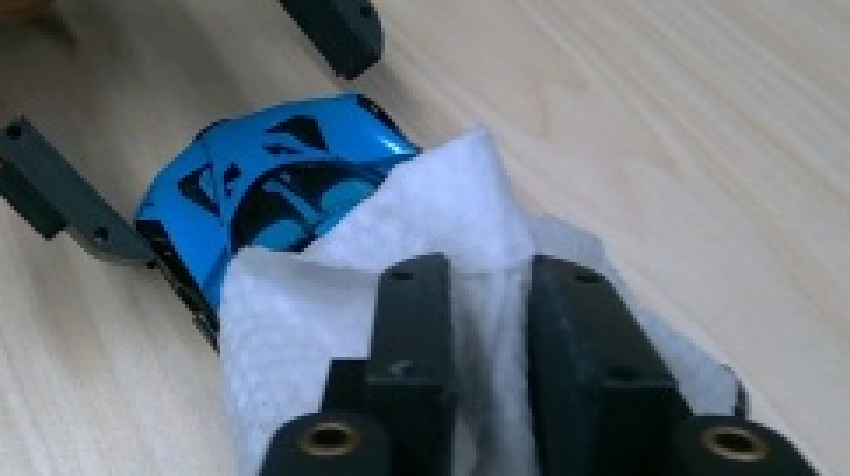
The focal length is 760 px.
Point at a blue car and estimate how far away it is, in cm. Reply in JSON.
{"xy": [271, 176], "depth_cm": 18.0}
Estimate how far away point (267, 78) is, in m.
0.234
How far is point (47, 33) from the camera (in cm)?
25.0
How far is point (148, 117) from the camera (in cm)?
22.7
